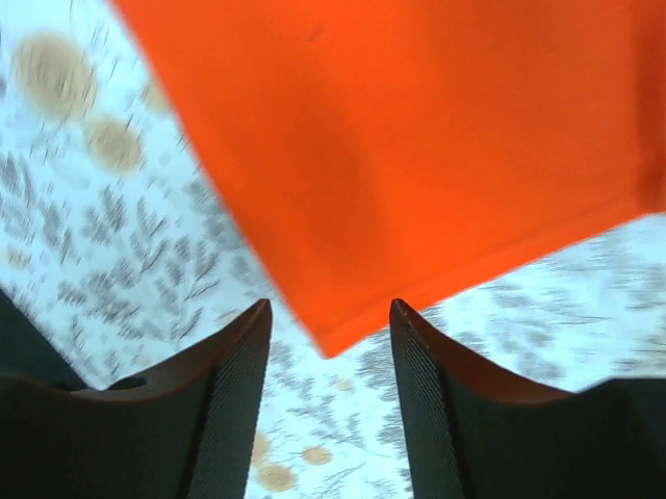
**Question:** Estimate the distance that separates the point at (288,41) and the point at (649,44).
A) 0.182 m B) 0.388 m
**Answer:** A

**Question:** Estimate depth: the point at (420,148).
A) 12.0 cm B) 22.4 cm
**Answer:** B

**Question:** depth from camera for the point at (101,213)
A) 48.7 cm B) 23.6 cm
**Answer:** B

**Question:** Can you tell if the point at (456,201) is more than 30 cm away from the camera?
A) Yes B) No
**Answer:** B

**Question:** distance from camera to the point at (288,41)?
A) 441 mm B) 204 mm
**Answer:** B

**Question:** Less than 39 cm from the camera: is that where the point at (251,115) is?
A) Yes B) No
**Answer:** A

